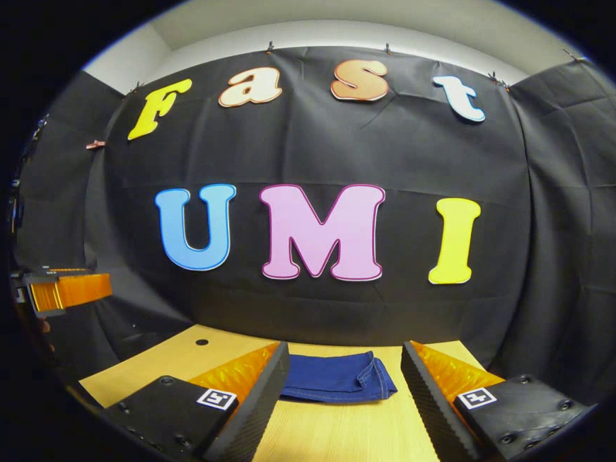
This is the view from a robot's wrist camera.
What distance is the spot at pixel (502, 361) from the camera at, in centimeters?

approx. 50.0 cm

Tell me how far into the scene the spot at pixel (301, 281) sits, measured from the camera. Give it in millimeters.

approx. 681 mm

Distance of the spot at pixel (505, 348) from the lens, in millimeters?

approx. 518 mm

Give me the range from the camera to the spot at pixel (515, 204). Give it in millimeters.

approx. 552 mm

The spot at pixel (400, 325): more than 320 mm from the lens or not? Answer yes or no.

yes

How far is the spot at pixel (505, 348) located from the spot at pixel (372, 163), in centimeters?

approx. 96.0 cm

